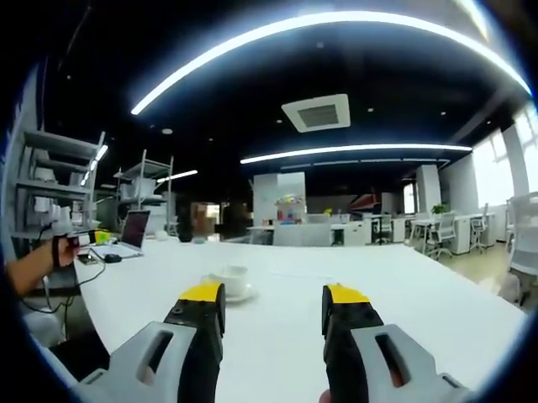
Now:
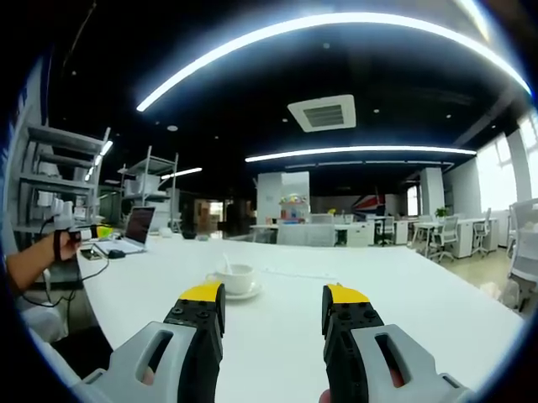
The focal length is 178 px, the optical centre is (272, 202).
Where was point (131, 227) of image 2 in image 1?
[127, 231]
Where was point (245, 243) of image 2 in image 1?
[242, 245]
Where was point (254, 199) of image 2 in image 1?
[250, 201]
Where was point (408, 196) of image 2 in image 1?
[405, 194]
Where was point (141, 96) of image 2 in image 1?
[136, 99]
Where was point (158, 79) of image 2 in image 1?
[152, 82]
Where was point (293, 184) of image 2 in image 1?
[289, 184]
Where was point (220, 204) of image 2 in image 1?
[217, 206]
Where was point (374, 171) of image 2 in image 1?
[370, 170]
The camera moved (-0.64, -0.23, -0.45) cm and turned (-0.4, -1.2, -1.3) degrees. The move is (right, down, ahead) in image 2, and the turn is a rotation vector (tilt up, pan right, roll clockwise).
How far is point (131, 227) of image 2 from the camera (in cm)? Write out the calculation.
Same point in image 1: (127, 231)
Lens distortion: too large to triangulate
Depth ≈ 86.0 cm
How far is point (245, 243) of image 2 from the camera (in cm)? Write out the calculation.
Same point in image 1: (242, 245)
Lens distortion: small
With the camera's turn undone = (242, 245) rotated by (0.4, 1.2, 1.3) degrees = (245, 243)
Disparity in x = 245 - 245 = 0 px, too small to triangulate
Depth ≈ 127.6 cm
